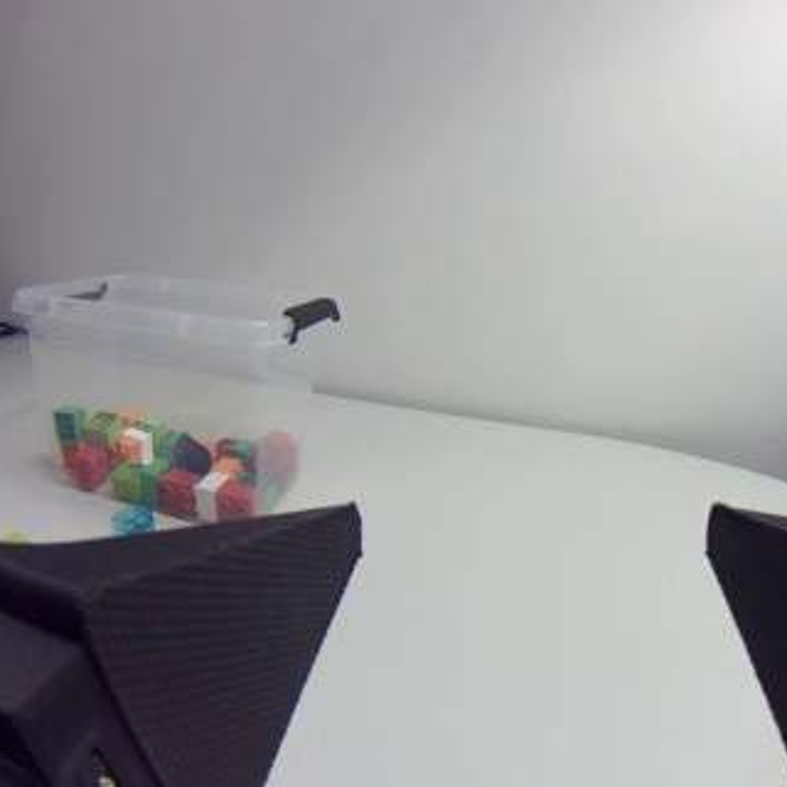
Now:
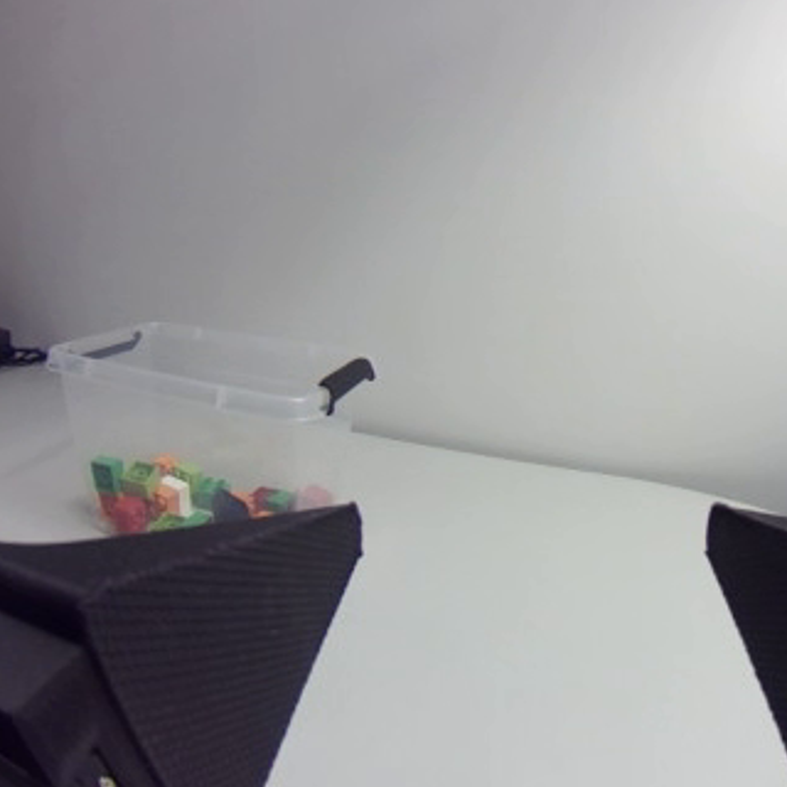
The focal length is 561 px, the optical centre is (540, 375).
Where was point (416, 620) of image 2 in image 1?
[383, 566]
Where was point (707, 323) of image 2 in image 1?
[674, 281]
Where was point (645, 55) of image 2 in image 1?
[614, 20]
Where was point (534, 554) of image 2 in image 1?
[504, 504]
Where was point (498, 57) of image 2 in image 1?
[468, 21]
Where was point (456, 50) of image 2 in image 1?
[427, 14]
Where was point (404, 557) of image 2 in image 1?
[370, 506]
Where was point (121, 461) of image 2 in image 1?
[84, 410]
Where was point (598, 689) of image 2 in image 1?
[575, 632]
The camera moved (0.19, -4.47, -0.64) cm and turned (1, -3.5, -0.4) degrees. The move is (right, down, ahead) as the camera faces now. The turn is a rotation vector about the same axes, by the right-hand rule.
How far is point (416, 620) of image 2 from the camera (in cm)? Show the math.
Match in image 1: (383, 566)
Lens distortion: too large to triangulate
Depth by eye ≈ 41.5 cm
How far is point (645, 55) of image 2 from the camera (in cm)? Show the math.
Match in image 1: (614, 20)
Lens distortion: too large to triangulate
Depth by eye ≈ 69.6 cm
